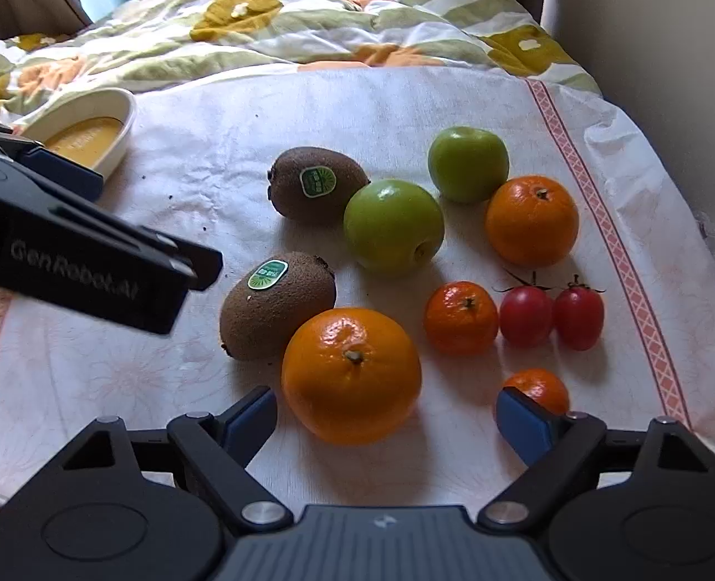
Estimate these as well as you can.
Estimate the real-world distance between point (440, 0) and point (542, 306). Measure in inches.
around 41.2 in

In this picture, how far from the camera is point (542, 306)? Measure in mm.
around 202 mm

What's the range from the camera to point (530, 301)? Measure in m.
around 0.204 m

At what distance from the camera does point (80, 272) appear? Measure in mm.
around 85 mm

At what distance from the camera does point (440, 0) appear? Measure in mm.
around 887 mm

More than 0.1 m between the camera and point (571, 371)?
yes

